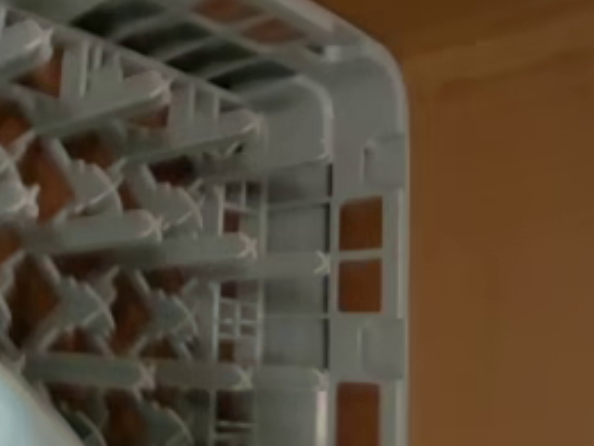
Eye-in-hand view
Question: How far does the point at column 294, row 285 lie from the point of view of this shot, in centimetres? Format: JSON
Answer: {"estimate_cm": 39.9}

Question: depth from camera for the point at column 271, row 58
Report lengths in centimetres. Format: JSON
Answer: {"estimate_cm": 37.4}

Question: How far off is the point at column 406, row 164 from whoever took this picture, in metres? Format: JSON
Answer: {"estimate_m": 0.383}

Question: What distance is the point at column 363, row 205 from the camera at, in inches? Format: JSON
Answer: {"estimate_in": 15.4}

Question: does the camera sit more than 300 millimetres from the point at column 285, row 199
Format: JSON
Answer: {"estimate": true}

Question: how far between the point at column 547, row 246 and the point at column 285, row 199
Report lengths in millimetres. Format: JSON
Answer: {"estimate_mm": 203}

